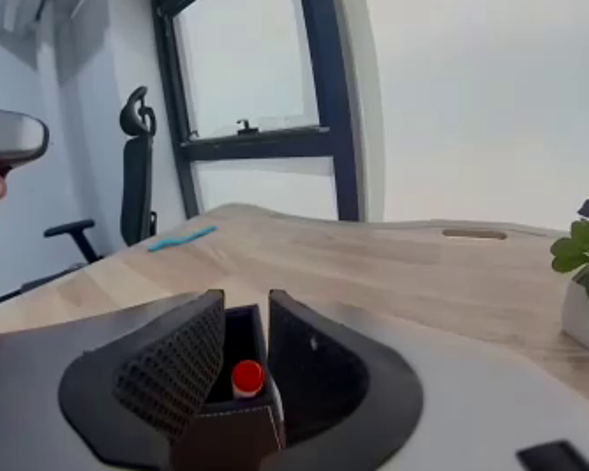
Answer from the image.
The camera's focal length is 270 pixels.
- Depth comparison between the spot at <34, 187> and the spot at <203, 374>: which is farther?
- The spot at <34, 187>
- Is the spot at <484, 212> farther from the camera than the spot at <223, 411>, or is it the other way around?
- The spot at <484, 212>
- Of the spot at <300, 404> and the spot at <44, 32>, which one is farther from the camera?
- The spot at <44, 32>
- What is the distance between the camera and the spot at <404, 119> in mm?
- 770 millimetres
